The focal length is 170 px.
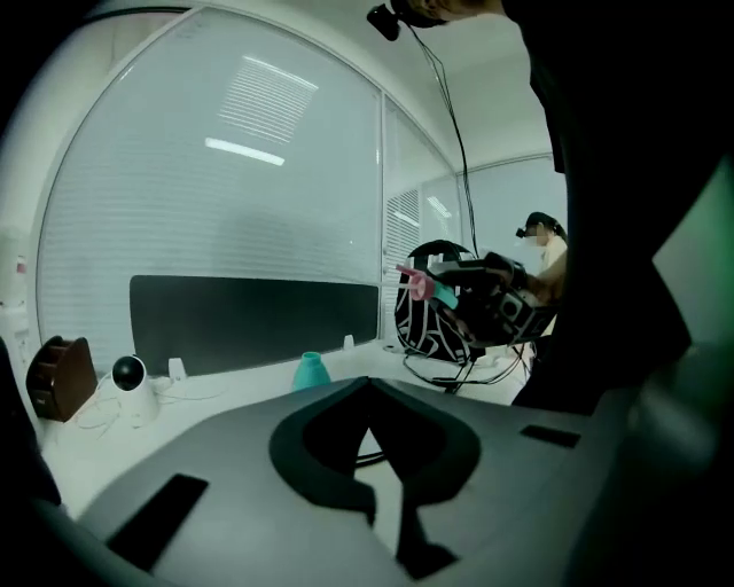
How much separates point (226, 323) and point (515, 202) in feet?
7.866

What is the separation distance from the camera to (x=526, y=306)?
16.8cm

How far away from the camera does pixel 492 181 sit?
4.910ft

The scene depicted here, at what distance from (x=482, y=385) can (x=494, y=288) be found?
32.4 cm

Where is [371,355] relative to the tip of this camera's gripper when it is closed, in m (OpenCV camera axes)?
(0.003, 0.171, 0.485)

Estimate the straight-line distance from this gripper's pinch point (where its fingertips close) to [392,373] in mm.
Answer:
407

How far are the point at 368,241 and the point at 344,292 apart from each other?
0.980ft

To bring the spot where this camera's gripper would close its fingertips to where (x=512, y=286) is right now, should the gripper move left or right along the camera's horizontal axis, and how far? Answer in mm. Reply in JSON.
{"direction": "right", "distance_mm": 183}

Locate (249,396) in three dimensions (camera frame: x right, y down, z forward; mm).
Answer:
(-249, 217, 290)

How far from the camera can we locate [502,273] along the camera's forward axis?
189 millimetres

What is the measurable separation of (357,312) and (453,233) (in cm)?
147.1

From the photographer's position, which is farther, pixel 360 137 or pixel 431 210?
pixel 431 210

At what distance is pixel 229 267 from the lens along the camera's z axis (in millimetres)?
400

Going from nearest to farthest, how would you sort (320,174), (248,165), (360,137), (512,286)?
(512,286) → (248,165) → (320,174) → (360,137)

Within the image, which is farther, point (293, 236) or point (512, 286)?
point (293, 236)

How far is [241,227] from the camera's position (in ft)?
1.355

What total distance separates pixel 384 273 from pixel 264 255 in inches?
21.18

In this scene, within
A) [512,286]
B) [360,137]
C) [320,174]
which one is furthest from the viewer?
[360,137]

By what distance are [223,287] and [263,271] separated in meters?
0.136

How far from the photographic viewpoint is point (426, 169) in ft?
4.011

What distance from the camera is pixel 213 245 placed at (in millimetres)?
363

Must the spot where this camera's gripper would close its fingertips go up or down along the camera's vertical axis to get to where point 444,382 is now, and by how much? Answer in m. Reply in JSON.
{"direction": "down", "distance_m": 0.178}

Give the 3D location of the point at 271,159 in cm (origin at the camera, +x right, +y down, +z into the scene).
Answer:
(-32.0, -44.2, 44.3)

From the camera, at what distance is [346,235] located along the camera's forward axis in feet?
2.270

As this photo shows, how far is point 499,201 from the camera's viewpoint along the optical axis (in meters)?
1.486

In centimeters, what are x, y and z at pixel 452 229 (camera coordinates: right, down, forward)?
(85.3, -64.2, 158.9)

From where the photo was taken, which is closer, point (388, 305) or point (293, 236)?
point (293, 236)
